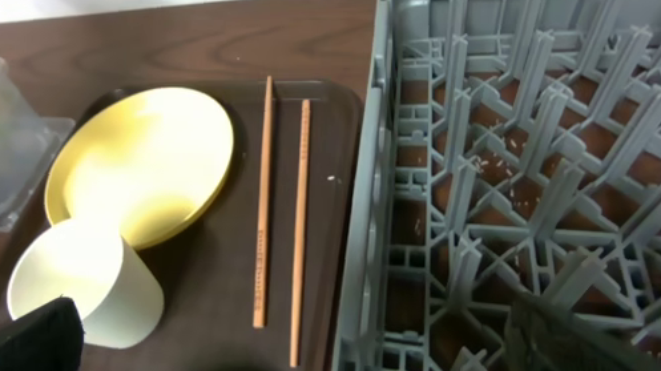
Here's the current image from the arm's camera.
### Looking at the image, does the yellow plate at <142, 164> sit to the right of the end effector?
nope

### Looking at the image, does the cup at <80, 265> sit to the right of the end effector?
nope

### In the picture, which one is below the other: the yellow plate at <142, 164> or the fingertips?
the fingertips

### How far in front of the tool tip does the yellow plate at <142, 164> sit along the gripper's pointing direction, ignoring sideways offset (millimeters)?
314mm

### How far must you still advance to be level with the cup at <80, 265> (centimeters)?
16.5cm

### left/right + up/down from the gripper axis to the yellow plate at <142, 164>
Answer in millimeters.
left 140mm and down 91mm

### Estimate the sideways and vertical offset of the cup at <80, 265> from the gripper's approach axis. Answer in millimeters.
left 138mm and down 102mm

